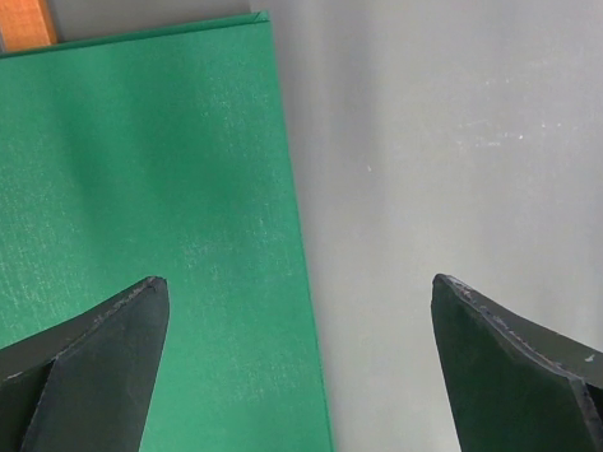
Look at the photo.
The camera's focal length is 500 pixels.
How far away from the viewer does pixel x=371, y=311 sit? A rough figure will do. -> 280 millimeters
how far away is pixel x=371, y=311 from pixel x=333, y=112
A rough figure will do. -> 112 millimeters
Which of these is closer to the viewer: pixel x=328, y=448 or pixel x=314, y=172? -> Pixel x=314, y=172
